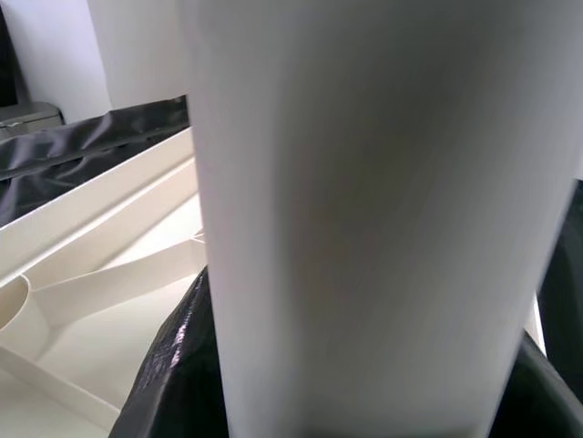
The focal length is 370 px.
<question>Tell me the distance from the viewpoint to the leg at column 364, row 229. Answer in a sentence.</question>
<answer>The leg at column 364, row 229 sits 4.6 centimeters from the camera.</answer>
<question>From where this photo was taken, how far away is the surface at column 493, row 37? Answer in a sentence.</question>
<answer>The surface at column 493, row 37 sits 3.8 centimeters from the camera.</answer>
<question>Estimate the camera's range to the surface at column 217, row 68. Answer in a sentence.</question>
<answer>From the lens, the surface at column 217, row 68 is about 4.5 centimeters away.</answer>
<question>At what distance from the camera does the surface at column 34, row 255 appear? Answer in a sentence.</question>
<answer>The estimated depth of the surface at column 34, row 255 from the camera is 23.2 centimeters.</answer>
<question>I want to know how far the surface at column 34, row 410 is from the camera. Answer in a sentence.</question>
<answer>The picture puts the surface at column 34, row 410 at a depth of 14.8 centimeters.</answer>
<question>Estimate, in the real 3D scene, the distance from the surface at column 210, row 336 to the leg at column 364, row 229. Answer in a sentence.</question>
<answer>The distance from the surface at column 210, row 336 to the leg at column 364, row 229 is 3.4 centimeters.</answer>
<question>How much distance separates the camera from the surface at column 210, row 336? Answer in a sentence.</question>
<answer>The camera sees the surface at column 210, row 336 at a depth of 6.2 centimeters.</answer>
